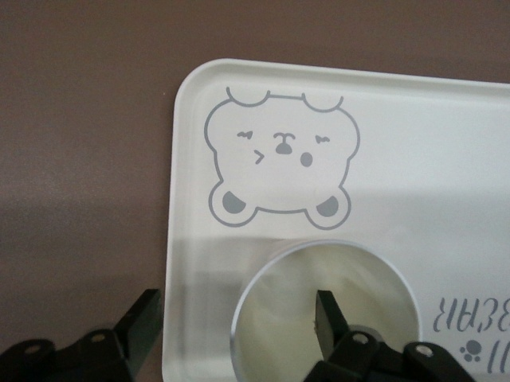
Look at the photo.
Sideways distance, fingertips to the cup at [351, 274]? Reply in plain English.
Maybe 7.0 cm to the right.
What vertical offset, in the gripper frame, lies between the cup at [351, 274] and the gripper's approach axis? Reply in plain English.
Estimate: 0.8 cm up.
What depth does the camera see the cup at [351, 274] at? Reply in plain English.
It's about 19.8 cm away.
